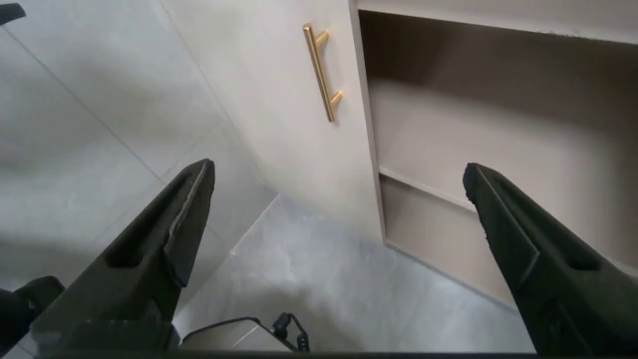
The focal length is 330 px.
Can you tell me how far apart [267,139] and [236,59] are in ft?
0.733

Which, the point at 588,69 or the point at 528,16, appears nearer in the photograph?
the point at 528,16

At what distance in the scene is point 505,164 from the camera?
1.802ft

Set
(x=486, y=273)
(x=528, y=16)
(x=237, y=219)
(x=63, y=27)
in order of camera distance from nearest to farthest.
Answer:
(x=528, y=16) → (x=63, y=27) → (x=486, y=273) → (x=237, y=219)

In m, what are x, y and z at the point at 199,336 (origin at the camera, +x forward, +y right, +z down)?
(0.652, -0.235, 0.315)

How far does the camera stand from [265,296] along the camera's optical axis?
0.934 metres

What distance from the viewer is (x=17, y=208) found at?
23.32 inches

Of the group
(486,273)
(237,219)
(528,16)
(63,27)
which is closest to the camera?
(528,16)

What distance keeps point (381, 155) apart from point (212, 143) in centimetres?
44.3

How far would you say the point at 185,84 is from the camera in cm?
72.8

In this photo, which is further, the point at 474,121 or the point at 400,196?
the point at 400,196

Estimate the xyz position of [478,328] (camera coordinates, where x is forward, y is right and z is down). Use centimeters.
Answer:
(76.0, 37.6, 34.9)

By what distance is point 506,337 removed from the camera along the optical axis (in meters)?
0.736

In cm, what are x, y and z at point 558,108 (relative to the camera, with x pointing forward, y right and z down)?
(57.1, 42.5, -12.5)

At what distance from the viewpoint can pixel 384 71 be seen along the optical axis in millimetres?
727

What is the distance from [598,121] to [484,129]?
0.173 metres

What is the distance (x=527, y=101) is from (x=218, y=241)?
2.792ft

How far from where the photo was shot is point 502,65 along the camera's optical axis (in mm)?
636

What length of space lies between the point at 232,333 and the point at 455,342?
1.657ft

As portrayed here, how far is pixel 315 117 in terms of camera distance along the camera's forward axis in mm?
568

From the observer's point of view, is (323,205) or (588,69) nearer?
(588,69)

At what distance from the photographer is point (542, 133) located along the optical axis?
0.563 m

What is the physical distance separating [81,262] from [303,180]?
0.525 meters
